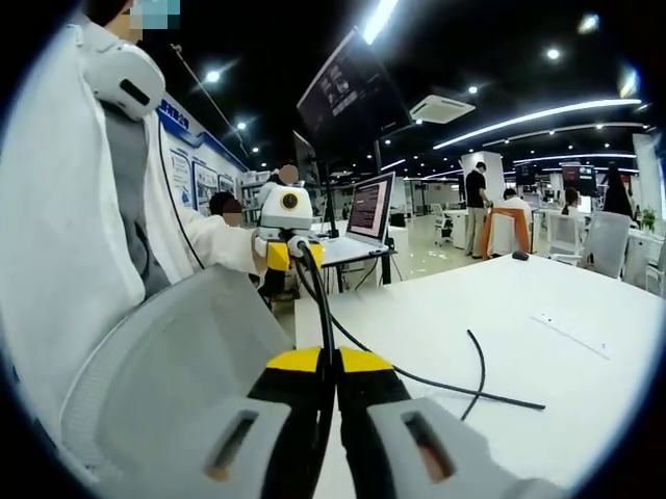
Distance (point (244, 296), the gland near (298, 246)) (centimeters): 25
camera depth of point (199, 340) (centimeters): 24
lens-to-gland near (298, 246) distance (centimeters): 22
